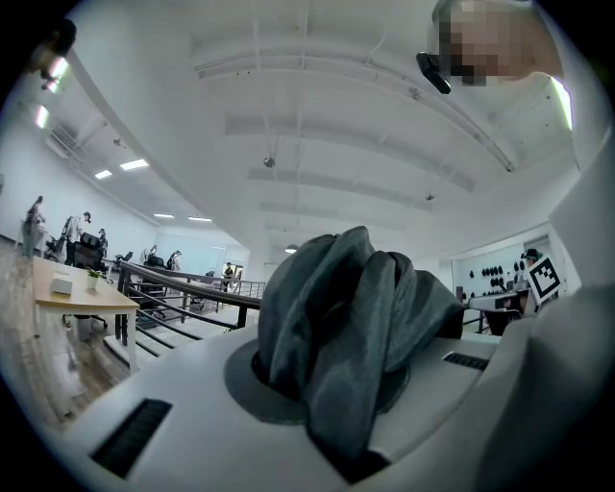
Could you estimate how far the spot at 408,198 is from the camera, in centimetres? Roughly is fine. 363 cm
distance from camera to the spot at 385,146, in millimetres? 2198 mm
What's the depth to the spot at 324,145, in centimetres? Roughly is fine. 251 cm
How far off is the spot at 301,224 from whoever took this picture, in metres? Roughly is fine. 5.68 m
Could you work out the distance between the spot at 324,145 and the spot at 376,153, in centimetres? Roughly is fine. 100 cm
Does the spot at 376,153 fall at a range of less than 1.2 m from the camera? No
